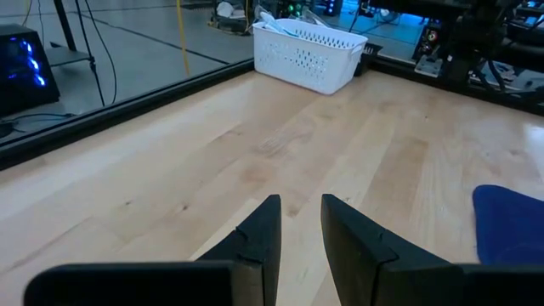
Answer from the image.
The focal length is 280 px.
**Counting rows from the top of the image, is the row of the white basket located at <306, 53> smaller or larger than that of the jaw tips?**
smaller

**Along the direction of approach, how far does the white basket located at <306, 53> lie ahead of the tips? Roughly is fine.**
16 inches

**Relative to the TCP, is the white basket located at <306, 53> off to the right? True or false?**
true

